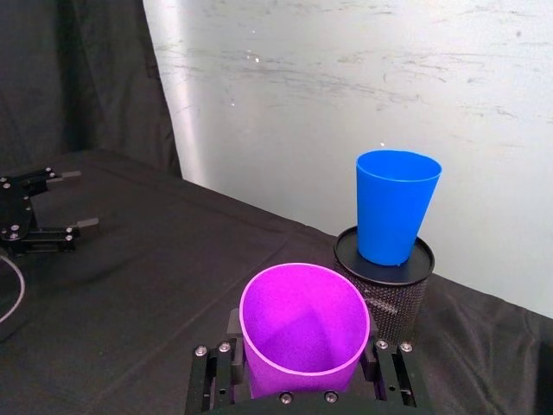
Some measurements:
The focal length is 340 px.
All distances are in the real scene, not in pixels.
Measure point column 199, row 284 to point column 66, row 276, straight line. 16.7 cm.
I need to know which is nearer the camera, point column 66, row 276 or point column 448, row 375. Point column 448, row 375.
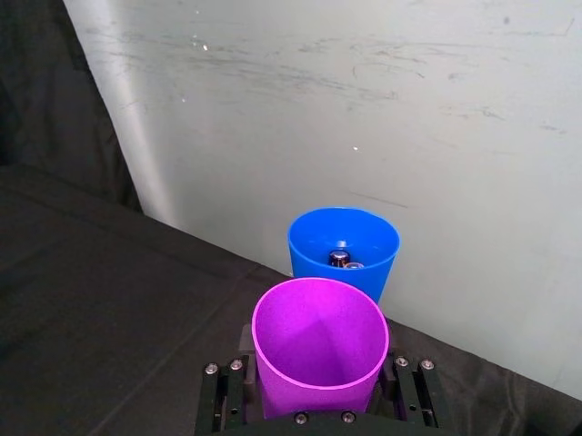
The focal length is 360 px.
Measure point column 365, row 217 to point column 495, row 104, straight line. 38.7 cm.
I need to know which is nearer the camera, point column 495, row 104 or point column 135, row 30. Point column 495, row 104.
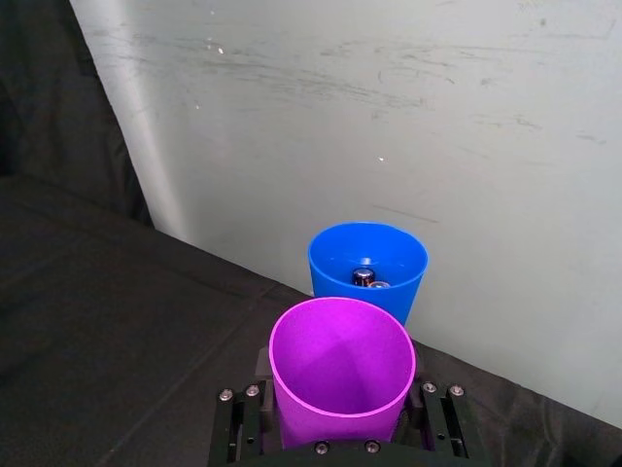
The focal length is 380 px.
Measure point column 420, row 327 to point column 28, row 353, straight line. 65.9 cm.
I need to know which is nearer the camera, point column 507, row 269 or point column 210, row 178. Point column 507, row 269.
